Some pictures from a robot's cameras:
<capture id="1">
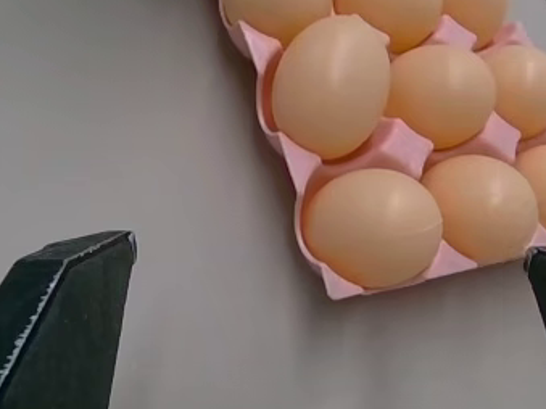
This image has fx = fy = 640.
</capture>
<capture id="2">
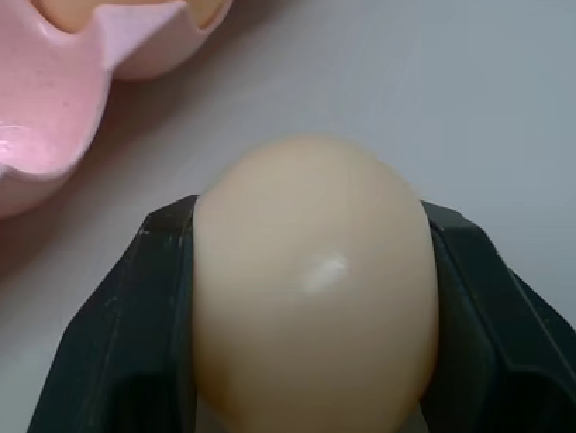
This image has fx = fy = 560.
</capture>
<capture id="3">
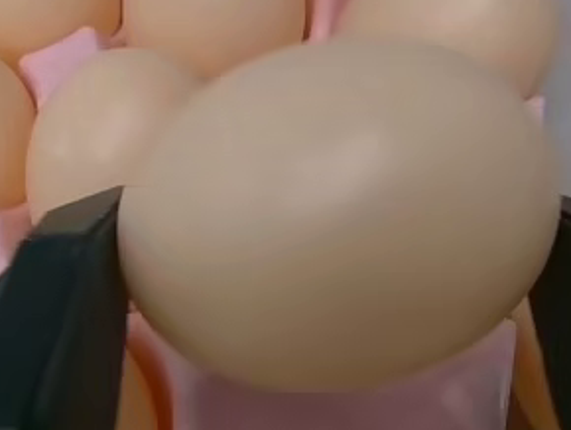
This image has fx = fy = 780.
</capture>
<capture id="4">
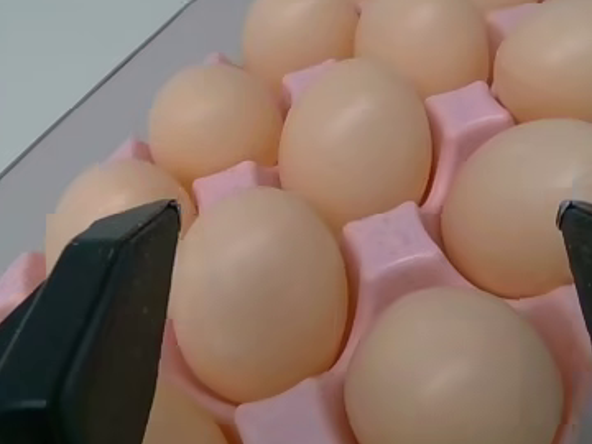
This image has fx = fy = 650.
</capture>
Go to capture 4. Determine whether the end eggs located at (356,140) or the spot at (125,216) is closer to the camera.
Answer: The spot at (125,216)
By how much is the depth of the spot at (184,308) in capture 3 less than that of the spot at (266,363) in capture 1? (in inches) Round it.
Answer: 4 in
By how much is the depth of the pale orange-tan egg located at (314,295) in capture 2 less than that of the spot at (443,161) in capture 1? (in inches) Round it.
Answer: 6 in
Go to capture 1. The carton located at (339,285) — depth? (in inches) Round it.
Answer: ~8 in
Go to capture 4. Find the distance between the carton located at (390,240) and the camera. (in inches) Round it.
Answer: ~5 in
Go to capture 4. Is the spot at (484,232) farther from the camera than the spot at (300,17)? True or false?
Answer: False
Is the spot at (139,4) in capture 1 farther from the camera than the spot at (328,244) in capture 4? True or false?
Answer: True
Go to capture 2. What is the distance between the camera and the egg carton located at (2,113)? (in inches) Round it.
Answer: ~4 in
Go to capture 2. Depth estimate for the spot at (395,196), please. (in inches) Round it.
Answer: ~3 in
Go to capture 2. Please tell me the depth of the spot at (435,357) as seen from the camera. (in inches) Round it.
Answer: ~3 in
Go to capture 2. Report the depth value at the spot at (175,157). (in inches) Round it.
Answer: ~5 in
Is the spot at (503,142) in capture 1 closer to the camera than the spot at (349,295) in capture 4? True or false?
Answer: False
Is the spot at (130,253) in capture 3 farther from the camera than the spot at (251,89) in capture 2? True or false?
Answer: False
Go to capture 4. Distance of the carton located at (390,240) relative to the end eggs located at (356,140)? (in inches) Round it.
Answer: ~1 in
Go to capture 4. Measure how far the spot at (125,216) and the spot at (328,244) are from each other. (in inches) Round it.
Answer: ~2 in
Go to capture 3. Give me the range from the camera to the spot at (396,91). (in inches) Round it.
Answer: ~3 in
